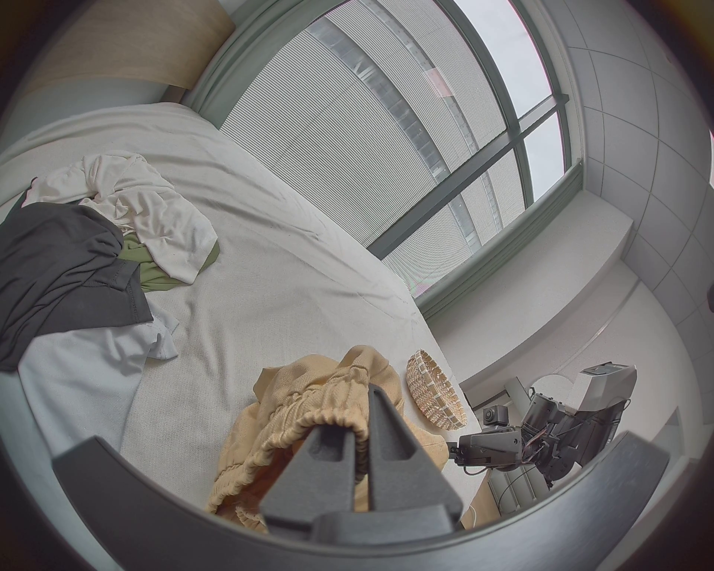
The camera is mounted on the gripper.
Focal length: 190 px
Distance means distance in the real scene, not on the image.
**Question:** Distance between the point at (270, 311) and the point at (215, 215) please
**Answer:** 10.2 in.

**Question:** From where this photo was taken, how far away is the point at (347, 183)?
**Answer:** 46.0 in.

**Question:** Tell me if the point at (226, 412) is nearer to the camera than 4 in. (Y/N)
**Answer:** N.

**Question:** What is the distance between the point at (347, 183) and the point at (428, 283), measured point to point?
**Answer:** 48.1 in.

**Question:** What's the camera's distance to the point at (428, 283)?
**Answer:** 72.9 in.

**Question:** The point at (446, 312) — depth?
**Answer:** 78.7 in.

